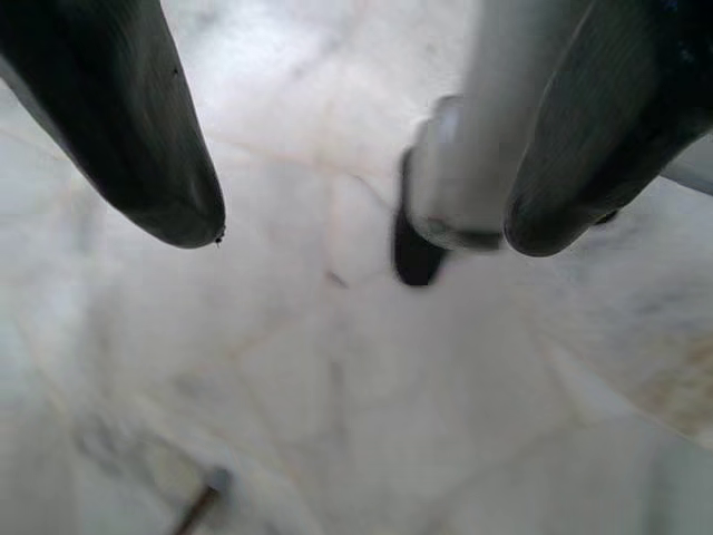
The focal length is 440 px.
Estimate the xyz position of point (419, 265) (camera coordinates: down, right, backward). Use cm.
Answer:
(-0.9, 8.2, -59.6)

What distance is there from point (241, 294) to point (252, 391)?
13.2 cm

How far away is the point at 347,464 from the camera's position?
59.4 cm

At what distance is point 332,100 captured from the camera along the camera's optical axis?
595 millimetres

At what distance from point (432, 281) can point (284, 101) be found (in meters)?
0.313

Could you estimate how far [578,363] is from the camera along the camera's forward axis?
1.925 feet

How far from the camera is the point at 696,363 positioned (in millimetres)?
586

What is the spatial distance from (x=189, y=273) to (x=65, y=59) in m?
0.569

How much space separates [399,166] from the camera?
594 millimetres

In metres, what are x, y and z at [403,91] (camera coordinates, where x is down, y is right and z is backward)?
(-0.242, 0.061, -0.593)

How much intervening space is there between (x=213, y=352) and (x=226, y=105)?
13.16 inches

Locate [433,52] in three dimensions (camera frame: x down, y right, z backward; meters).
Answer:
(-0.294, 0.101, -0.592)

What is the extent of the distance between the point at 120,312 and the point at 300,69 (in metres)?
0.409

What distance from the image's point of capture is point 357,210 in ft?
1.957

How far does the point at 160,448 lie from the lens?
59.7 centimetres

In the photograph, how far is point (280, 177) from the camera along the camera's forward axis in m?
0.596

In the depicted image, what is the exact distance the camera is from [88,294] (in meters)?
0.599

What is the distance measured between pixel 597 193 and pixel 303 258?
0.537m
